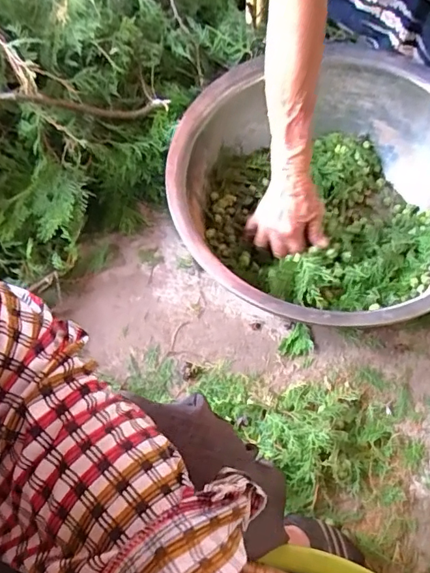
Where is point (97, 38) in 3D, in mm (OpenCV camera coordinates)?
(-162, -334, 782)

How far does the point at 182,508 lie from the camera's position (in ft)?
0.58

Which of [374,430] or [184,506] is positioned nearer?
[184,506]

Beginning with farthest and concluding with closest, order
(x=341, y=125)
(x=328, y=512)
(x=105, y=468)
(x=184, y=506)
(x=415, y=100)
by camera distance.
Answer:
(x=341, y=125), (x=415, y=100), (x=328, y=512), (x=105, y=468), (x=184, y=506)

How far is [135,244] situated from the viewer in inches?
32.46

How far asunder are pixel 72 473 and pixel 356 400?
1.802 feet

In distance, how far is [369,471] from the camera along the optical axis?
62.0cm

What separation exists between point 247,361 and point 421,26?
0.52 meters

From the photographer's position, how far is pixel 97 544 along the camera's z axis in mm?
183

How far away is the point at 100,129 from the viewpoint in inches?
30.56

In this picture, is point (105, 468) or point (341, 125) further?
point (341, 125)

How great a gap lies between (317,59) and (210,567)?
0.66m

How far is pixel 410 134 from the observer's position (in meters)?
0.82

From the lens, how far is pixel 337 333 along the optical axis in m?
0.73

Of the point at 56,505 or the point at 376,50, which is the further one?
the point at 376,50

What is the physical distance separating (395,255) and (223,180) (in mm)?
285

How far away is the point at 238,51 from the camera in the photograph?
84.4 centimetres

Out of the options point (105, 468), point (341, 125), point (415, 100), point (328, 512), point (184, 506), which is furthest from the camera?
point (341, 125)

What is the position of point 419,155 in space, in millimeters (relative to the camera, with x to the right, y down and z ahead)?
(323, -196, 810)

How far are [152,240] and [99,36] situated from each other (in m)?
0.28

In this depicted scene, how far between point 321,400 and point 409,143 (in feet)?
1.44

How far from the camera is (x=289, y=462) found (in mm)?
615

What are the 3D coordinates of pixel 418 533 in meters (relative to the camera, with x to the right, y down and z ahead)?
(0.265, 0.321, 0.574)
